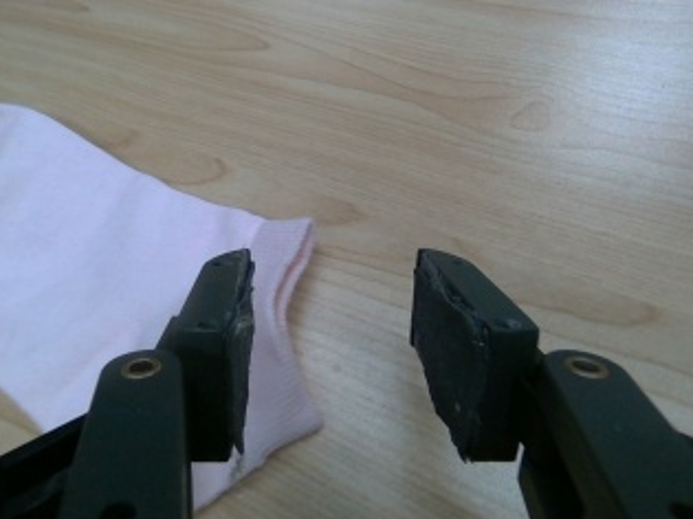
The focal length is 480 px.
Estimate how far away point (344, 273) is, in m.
0.140
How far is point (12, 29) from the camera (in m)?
0.225
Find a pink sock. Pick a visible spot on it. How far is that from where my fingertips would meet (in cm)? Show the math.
Where the fingertips would meet: at (333, 300), depth ≈ 11.2 cm
Pink sock: at (34, 247), depth ≈ 15.9 cm
Ahead = object depth - fingertip depth = 15.9 - 11.2 = 4.7 cm
Right of the fingertips ≈ -9.6 cm
Down from the fingertips ≈ -1.4 cm
Total distance = sqrt(ahead^2 + right^2 + down^2) = sqrt(4.7^2 + (-9.6)^2 + (-1.4)^2) = 10.8 cm
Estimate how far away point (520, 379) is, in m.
0.074
